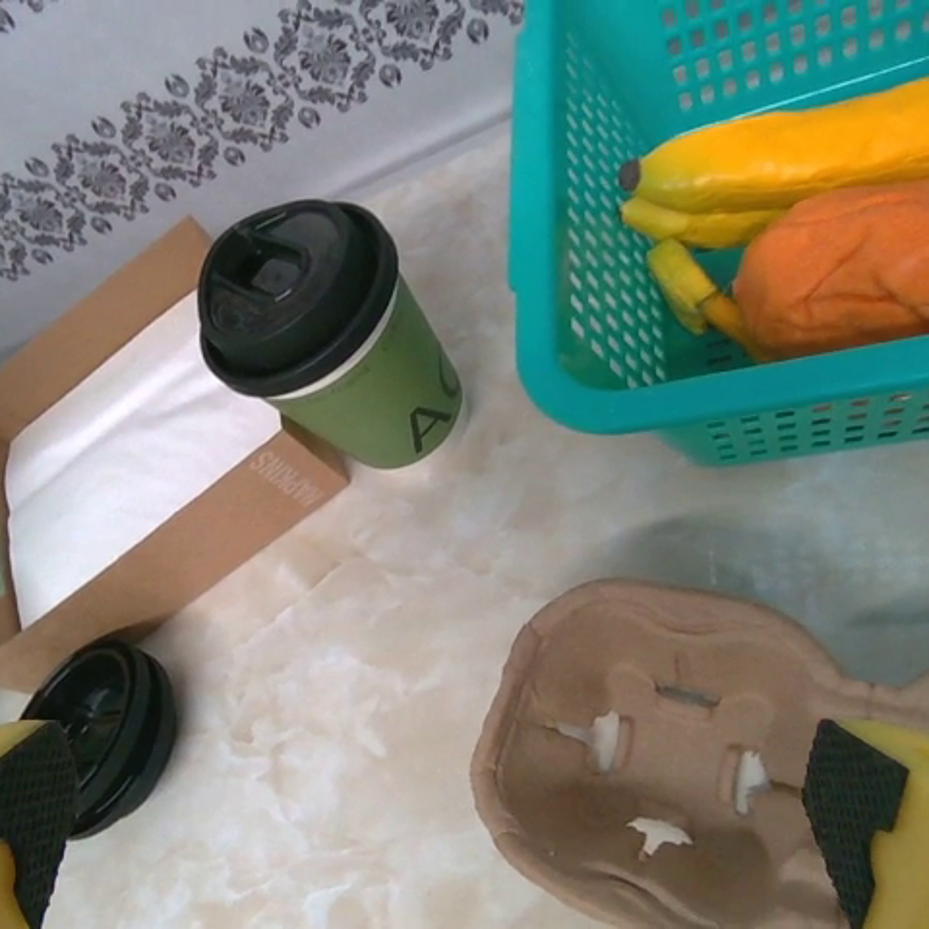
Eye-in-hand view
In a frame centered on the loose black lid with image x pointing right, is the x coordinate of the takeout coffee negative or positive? positive
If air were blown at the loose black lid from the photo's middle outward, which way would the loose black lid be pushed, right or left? left
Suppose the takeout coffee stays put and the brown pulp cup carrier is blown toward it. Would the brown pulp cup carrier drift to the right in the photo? no
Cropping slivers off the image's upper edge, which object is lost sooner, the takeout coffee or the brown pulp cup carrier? the takeout coffee
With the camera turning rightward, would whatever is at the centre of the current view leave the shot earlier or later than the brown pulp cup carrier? earlier
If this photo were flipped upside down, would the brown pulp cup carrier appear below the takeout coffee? no
